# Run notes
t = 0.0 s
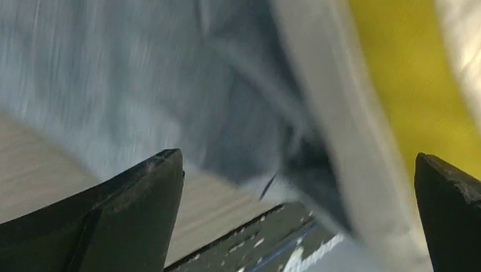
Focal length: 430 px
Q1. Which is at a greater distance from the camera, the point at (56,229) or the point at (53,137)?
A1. point at (53,137)

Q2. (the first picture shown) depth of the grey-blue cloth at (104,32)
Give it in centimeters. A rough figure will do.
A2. 24

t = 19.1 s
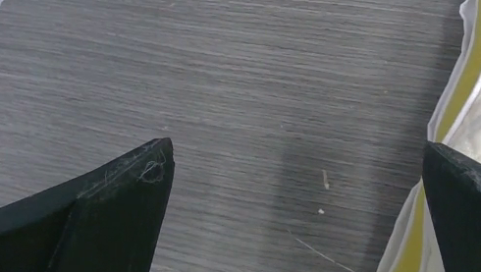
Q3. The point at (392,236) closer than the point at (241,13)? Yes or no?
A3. yes

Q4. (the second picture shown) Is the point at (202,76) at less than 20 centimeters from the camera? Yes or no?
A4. no

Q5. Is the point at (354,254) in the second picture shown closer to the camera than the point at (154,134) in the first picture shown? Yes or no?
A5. yes

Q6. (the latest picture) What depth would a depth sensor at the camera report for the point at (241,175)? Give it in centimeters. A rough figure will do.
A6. 25

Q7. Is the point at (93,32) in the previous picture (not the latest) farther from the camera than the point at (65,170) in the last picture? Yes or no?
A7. no

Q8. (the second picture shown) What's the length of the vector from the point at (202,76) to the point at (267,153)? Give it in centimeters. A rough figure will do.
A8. 6

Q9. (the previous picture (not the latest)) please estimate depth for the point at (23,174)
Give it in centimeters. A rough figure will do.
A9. 24

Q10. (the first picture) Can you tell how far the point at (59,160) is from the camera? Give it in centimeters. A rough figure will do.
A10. 25

